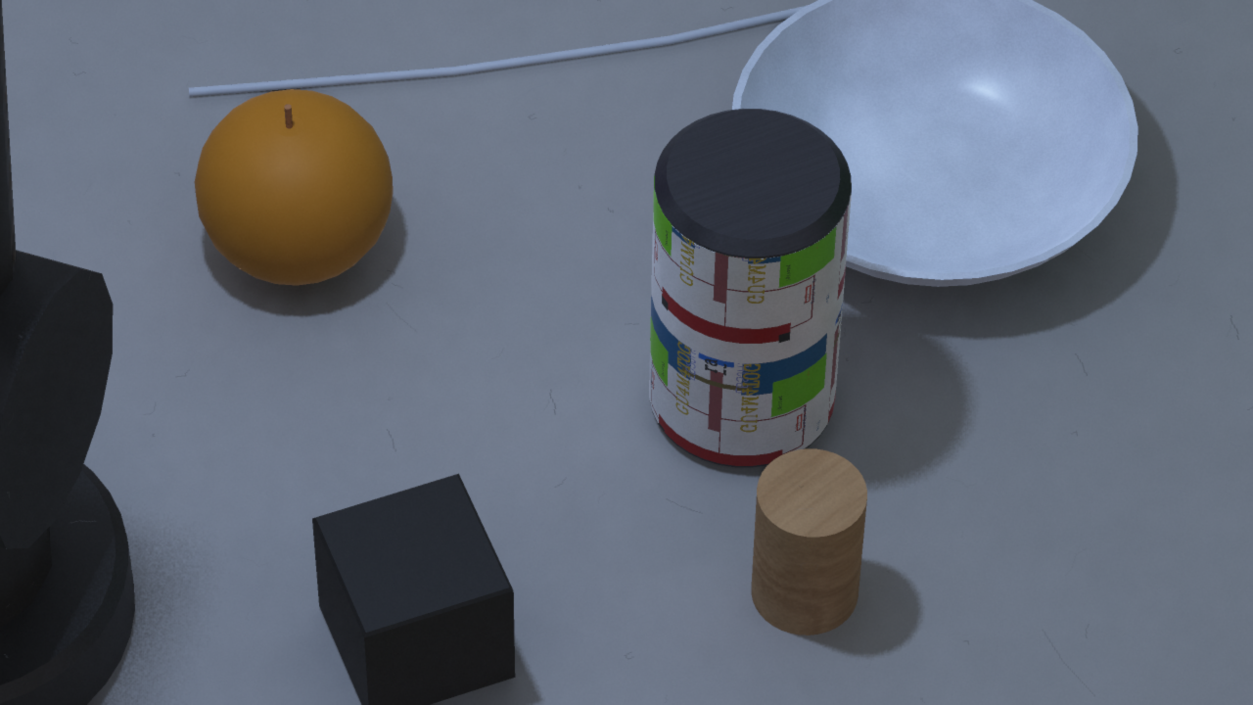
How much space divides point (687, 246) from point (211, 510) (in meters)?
0.20

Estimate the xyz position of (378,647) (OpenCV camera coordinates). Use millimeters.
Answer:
(-81, 96, 1364)

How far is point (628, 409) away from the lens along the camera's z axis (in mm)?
1482

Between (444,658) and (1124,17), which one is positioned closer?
(444,658)

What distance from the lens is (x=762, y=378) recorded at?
142.3 cm

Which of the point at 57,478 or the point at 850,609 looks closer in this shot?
the point at 57,478

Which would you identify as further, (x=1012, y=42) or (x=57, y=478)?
(x=1012, y=42)

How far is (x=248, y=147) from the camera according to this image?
1.48m

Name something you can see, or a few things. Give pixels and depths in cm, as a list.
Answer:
- block (415, 595): 136.6 cm
- cylinder (808, 541): 138.0 cm

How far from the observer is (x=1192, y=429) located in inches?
58.25

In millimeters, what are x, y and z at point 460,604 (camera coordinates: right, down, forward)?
(-54, 82, 1365)

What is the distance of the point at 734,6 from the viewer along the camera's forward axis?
5.273 ft

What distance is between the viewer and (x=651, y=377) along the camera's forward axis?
1.47 m

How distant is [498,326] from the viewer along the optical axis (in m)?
1.51

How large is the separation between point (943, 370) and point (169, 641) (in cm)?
29.4

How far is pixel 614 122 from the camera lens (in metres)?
1.57

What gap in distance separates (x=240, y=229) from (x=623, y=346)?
0.14 metres

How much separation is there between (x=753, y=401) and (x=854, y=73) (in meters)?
0.19
